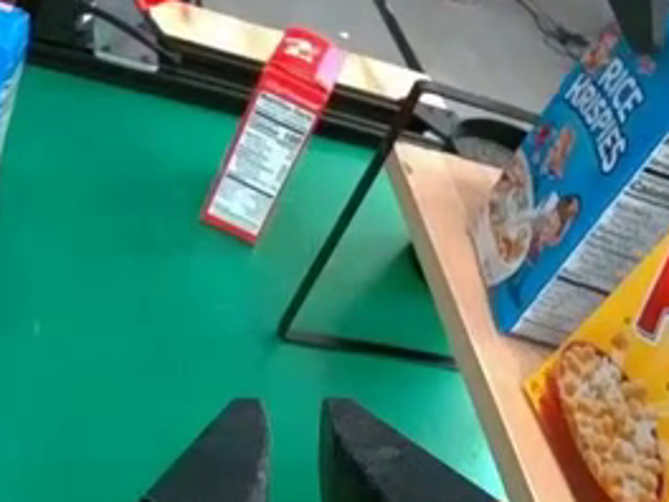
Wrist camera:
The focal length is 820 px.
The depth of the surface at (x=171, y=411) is 422 mm.
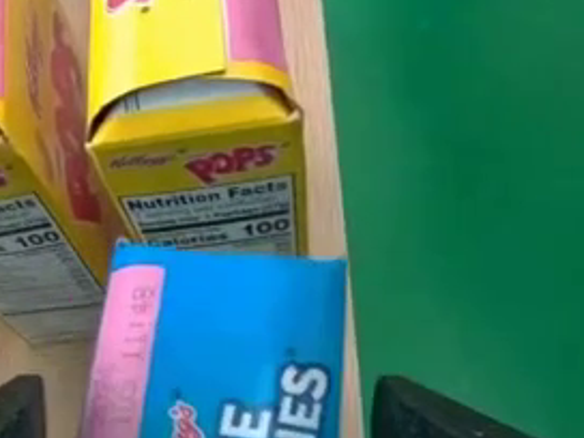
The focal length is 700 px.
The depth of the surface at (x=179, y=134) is 128 mm.
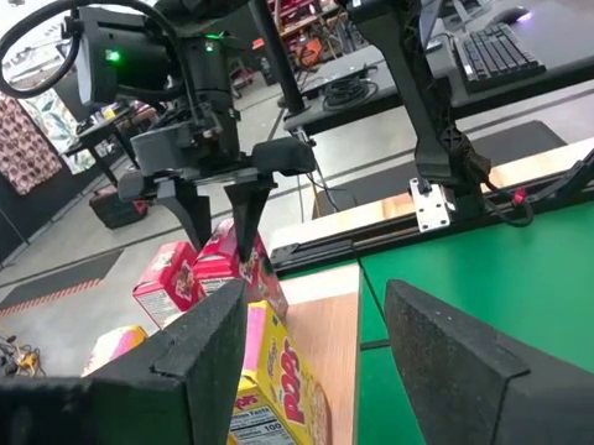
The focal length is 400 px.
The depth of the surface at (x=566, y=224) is 599 mm.
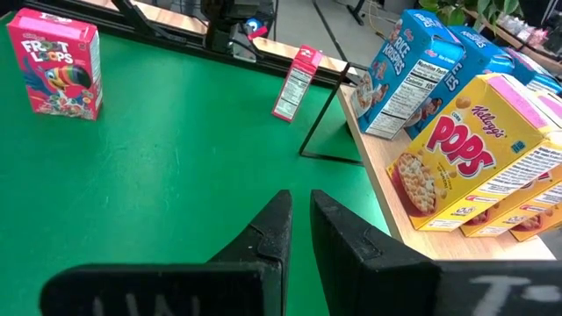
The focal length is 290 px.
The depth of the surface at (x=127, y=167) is 367 mm.
